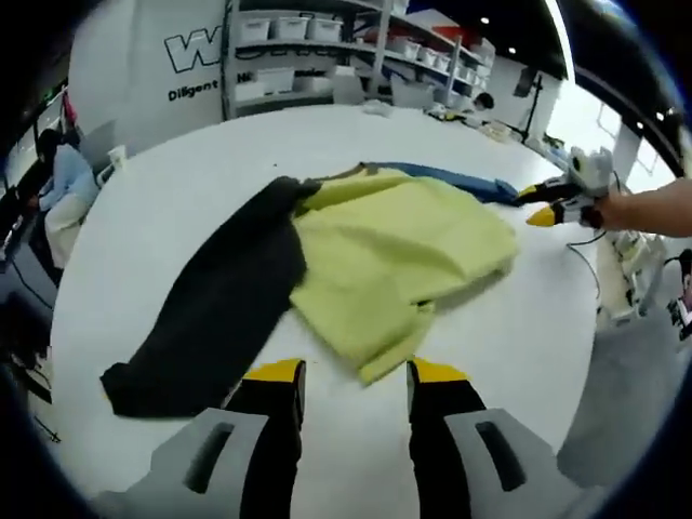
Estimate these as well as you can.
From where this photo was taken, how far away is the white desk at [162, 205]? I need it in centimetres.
about 28 centimetres
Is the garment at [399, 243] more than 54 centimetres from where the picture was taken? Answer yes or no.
no
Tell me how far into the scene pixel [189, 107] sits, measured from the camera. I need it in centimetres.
about 148 centimetres
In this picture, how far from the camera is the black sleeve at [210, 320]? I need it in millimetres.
about 166 millimetres
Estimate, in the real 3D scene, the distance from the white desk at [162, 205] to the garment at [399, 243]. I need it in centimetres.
about 38 centimetres
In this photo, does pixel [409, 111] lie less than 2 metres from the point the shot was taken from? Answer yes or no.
yes
